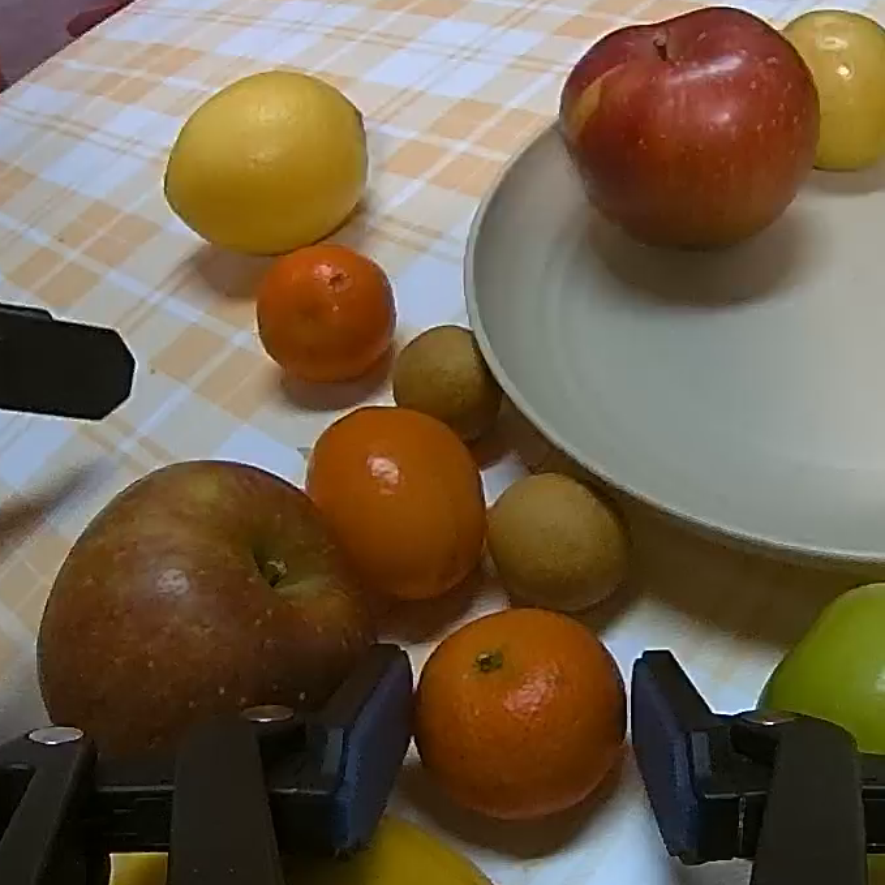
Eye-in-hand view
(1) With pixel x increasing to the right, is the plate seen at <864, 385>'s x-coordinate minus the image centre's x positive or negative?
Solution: positive
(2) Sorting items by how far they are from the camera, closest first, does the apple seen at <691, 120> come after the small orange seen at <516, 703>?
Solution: yes
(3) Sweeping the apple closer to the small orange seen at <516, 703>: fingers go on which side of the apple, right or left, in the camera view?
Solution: right
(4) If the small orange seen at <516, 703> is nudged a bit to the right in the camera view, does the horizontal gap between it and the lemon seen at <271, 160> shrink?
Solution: no
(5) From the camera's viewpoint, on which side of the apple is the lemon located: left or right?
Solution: left
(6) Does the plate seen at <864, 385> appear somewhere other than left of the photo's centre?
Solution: yes
